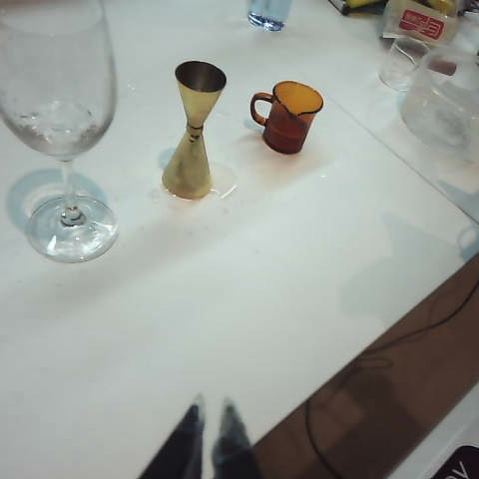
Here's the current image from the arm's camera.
Aligning the TCP with the jigger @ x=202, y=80 requires a shift to the left.
For the arm to point straight at the jigger, its up/down shift in the gripper's own frame is 1.2 centimeters up.
Counting only the direction the gripper points, the jigger is ahead of the jaw tips by 33.7 centimeters.
